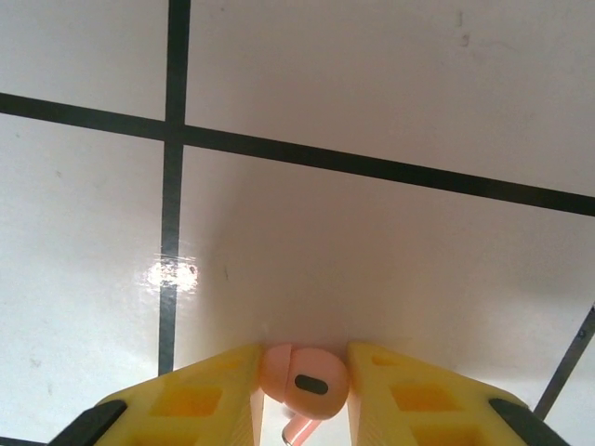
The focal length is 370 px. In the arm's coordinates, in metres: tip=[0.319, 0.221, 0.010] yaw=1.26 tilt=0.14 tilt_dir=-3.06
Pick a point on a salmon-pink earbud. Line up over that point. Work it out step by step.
Salmon-pink earbud: at (307, 379)
Going straight down, the gripper lands at: (305, 362)
Gap right in the picture ≈ 0.002 m
Gap up in the picture ≈ 0.002 m
Picture right, in the arm's axes = (cos(yaw), sin(yaw)) = (cos(1.26), sin(1.26)) = (0.306, 0.952)
Picture up, in the arm's axes = (-sin(yaw), cos(yaw)) = (-0.952, 0.306)
Move = gap right * picture right + gap up * picture up = 0.002 * (0.306, 0.952) + 0.002 * (-0.952, 0.306) = (-0.001, 0.003) m
Goal = tip + move = (0.319, 0.221) + (-0.001, 0.003) = (0.318, 0.224) m
Length of the move = sqrt((-0.001)^2 + 0.003^2) = 0.003 m
Lined up before moving (within 0.02 m)? 0.003 < 0.02, so yes
